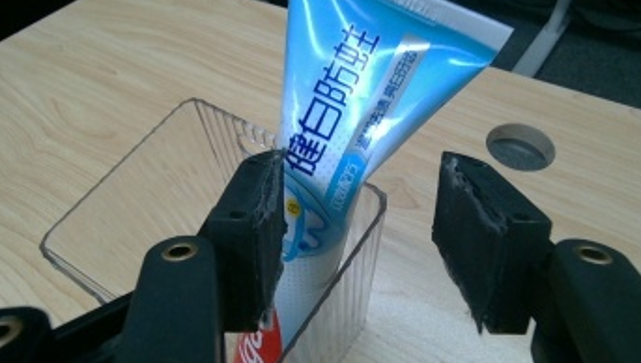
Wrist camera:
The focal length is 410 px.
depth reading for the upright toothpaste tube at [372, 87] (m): 0.106
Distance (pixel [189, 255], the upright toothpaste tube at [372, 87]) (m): 0.064
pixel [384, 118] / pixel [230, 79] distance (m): 0.311
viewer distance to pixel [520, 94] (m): 0.341
